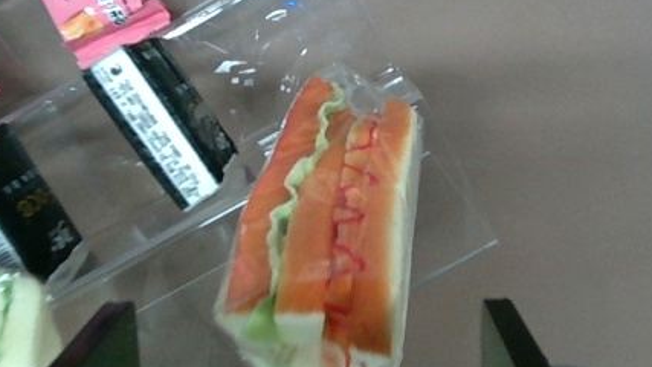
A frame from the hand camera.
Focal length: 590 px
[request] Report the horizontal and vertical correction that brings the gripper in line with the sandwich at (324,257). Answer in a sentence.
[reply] To aim the arm at the sandwich at (324,257), jog it 2 millimetres right and 9 millimetres up.
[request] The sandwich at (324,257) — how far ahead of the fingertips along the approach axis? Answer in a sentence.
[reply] The forward offset of the sandwich at (324,257) from the gripper's fingertips along the approach axis is 10 millimetres.
